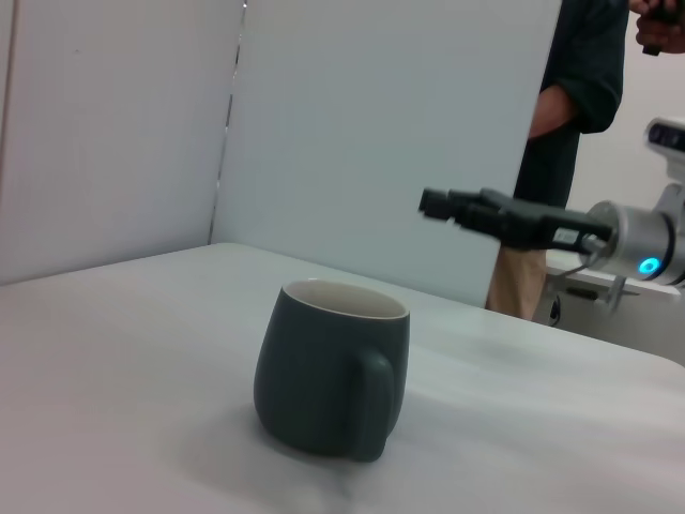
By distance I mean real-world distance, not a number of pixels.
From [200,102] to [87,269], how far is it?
0.259 metres

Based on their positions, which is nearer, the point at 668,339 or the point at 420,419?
the point at 420,419

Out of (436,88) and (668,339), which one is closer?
(436,88)

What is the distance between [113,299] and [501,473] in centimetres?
36.7

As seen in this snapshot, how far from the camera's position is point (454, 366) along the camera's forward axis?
0.584m

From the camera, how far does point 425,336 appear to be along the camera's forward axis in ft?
2.151

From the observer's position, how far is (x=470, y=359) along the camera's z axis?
613 mm

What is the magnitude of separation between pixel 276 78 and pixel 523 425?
0.558 m

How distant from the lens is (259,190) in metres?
0.887

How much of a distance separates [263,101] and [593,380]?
0.527 m

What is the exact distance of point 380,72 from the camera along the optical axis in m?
0.812

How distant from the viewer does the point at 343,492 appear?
350 mm

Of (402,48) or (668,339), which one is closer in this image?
(402,48)

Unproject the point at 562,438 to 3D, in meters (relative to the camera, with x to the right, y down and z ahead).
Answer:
(0.164, 0.129, 0.475)

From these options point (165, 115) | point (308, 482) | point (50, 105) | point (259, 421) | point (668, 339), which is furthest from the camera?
point (668, 339)

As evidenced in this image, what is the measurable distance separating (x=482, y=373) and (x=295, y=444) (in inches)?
9.87

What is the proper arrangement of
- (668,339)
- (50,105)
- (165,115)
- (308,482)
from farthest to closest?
(668,339), (165,115), (50,105), (308,482)

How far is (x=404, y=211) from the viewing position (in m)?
0.833

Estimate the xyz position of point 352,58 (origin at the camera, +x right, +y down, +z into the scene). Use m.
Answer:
(0.022, -0.252, 0.819)

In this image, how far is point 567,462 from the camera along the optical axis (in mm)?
439

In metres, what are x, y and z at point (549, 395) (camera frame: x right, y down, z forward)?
(0.182, 0.116, 0.558)

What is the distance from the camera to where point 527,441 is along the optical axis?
18.02 inches

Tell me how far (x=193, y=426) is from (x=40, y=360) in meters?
0.128
